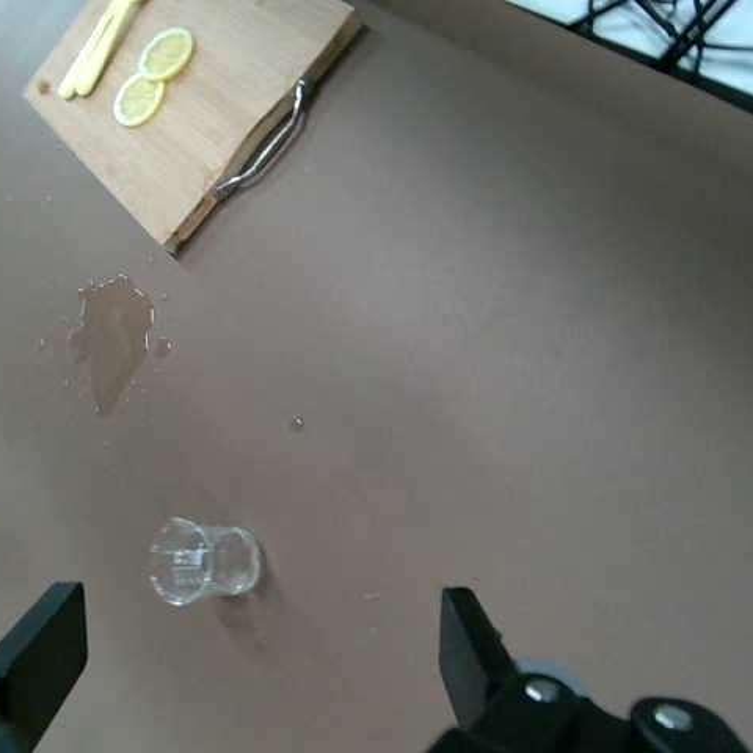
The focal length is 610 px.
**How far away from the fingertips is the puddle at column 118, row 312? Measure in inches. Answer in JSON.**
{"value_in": 16.3}

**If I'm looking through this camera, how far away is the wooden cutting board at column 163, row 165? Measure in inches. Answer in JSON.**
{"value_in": 20.5}

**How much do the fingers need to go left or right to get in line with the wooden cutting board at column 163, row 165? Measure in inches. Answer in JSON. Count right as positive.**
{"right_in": -4.3}

